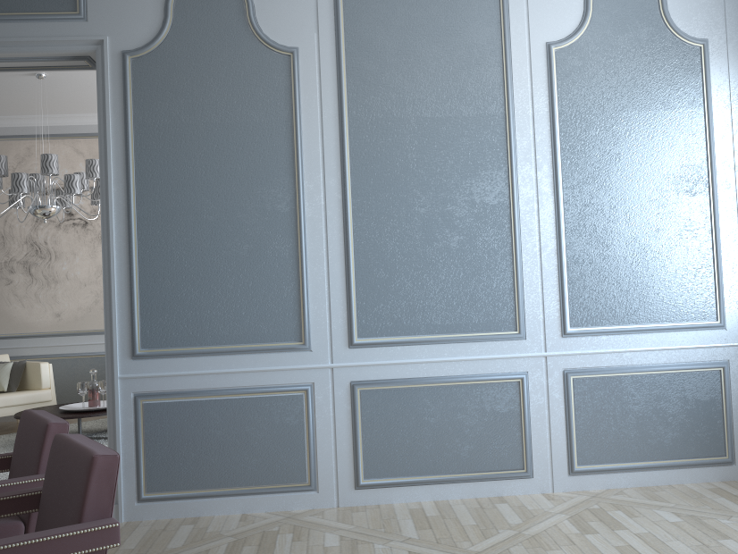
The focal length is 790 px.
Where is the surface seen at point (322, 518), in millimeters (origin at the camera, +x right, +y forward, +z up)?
(-204, 3562, -1077)

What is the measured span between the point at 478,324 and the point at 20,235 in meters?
5.11

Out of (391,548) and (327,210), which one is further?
(327,210)

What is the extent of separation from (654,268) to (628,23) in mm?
1218

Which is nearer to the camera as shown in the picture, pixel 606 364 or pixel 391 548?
pixel 391 548

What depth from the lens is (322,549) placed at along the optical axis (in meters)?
3.12

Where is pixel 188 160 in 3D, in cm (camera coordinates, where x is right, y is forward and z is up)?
(-85, 375, 55)

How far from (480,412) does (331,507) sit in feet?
2.73

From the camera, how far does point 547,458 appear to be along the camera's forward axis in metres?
3.79

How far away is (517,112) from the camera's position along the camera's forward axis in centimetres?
382

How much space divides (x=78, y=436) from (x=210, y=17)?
2.24 metres

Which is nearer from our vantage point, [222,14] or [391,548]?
[391,548]

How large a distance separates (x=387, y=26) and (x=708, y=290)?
2032 mm

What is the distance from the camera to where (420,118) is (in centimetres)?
380

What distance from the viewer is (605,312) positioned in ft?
12.5

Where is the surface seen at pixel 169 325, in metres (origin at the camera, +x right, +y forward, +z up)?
(-0.93, 3.72, -0.23)

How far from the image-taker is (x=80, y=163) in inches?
288

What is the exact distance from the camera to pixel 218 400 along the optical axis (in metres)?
3.72

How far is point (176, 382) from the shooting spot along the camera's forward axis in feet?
12.2

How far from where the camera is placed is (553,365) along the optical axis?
12.5ft

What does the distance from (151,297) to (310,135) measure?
41.8 inches
